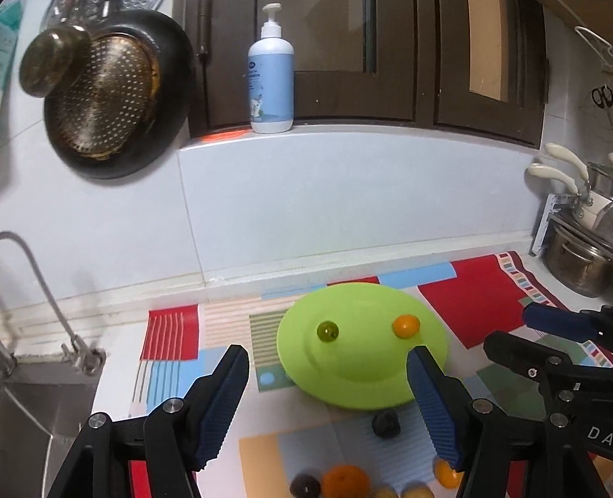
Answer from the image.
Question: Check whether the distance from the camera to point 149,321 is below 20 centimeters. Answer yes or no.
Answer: No

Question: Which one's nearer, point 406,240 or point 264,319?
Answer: point 264,319

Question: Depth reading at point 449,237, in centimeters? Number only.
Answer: 48.7

